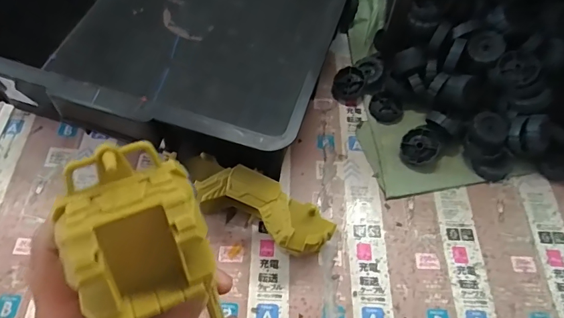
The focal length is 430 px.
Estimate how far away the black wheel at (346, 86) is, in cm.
51.2
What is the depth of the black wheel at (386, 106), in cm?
50.4
